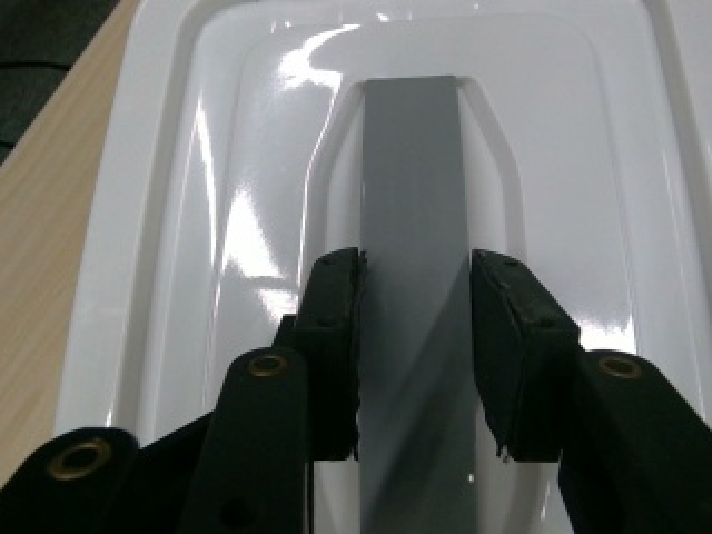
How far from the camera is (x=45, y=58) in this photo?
1.18 metres

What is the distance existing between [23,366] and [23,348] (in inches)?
0.41

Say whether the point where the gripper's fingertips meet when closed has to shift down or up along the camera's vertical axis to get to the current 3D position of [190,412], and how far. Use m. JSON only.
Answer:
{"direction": "down", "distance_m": 0.038}

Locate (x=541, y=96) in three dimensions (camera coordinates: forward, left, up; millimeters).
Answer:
(180, -71, 65)

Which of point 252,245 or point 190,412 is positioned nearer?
point 190,412

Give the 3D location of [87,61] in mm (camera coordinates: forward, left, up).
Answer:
(342, 187, 144)

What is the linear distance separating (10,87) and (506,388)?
4.743ft

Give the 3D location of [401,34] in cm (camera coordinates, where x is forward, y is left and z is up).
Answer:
(19.1, -1.8, 9.3)

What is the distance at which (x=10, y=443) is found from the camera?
0.27m

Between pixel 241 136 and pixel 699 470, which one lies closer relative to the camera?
pixel 699 470

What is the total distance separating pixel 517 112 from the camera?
0.18m

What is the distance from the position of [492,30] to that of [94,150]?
0.26 meters

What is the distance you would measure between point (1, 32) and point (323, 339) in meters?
1.55

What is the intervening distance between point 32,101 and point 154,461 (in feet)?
4.50

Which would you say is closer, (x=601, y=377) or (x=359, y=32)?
(x=601, y=377)

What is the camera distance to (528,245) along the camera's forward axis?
163 millimetres

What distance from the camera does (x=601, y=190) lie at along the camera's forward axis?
0.550ft

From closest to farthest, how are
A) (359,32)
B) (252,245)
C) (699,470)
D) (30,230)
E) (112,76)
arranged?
(699,470), (252,245), (359,32), (30,230), (112,76)

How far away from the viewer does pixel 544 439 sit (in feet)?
0.26

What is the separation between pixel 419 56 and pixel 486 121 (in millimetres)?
38

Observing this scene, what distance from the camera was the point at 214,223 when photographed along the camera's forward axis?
0.18m

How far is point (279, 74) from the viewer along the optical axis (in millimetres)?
194

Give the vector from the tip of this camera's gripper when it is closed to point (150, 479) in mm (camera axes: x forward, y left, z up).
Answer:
(-51, 40, -19)

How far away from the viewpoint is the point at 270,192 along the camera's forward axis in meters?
0.18

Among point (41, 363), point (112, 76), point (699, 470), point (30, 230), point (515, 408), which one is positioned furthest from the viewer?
point (112, 76)

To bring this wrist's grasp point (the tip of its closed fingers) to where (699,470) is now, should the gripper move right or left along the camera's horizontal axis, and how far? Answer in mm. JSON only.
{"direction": "right", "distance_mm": 22}

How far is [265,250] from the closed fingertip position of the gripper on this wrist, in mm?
76
